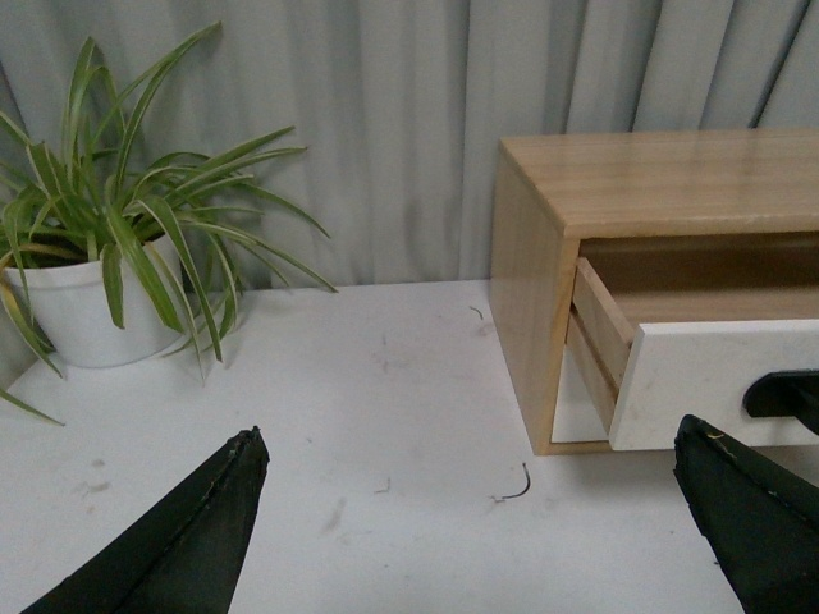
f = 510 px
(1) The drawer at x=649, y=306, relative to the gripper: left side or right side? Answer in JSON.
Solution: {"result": "right"}
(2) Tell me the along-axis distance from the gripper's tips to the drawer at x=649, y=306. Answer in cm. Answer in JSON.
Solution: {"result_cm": 25.6}
